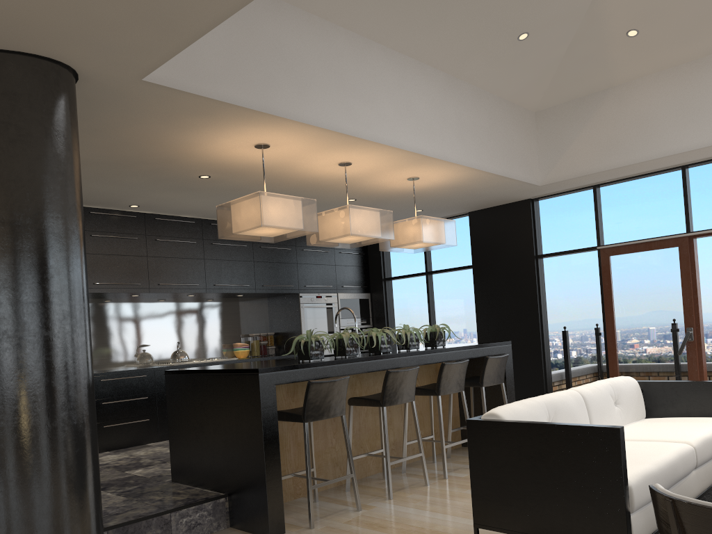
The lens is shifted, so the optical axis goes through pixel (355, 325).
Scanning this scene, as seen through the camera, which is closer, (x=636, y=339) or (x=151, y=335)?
(x=636, y=339)

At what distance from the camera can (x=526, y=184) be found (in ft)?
21.9

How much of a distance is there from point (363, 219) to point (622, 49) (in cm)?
297

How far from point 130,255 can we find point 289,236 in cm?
248

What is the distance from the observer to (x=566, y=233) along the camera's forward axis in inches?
285

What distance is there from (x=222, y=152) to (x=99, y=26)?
200 cm

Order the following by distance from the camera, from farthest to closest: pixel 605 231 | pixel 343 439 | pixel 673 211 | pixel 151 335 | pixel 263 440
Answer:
pixel 151 335, pixel 605 231, pixel 673 211, pixel 343 439, pixel 263 440

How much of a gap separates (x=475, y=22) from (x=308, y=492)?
391cm

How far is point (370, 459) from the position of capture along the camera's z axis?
538cm

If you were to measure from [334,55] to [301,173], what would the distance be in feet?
4.11

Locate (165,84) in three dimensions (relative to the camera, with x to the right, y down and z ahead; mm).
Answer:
(-1094, -1383, 3519)

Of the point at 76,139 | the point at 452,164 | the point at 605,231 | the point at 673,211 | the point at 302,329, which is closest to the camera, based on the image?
the point at 76,139

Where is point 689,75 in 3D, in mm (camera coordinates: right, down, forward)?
(3099, -2328, 5706)

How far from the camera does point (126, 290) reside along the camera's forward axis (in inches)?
256

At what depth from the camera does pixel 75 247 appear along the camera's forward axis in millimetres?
3164

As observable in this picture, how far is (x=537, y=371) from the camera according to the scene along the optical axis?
293 inches

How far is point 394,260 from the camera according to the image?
29.7 ft

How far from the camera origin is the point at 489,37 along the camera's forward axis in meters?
5.24

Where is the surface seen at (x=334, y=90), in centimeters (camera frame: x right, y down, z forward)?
(-16, -173, 452)

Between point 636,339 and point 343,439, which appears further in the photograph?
point 636,339

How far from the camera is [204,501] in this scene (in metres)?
4.01

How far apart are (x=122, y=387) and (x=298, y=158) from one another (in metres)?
3.12

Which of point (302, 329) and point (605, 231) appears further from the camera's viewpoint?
point (302, 329)
